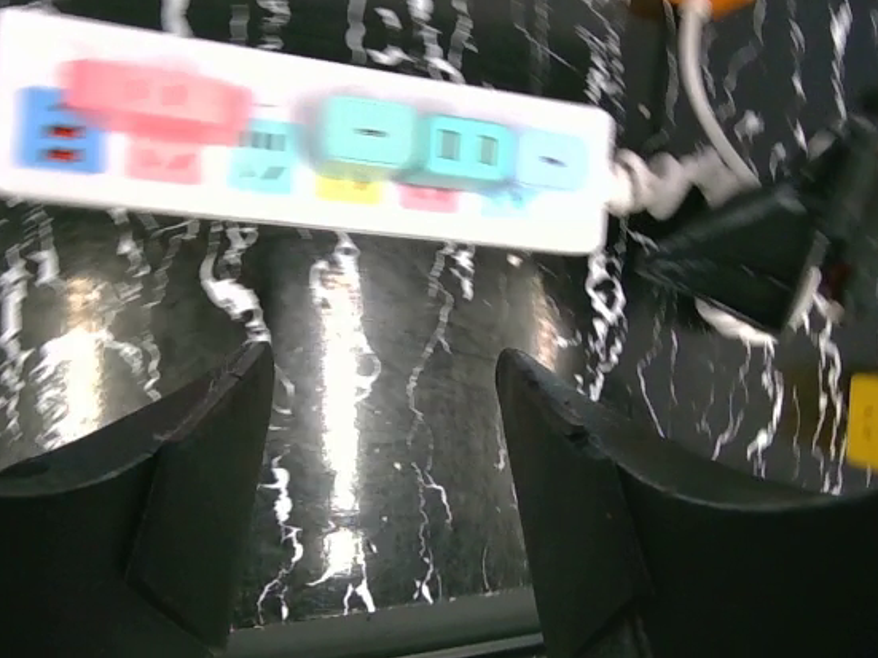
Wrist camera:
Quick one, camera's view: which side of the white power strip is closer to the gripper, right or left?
Right.
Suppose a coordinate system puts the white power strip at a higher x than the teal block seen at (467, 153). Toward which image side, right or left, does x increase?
Left.
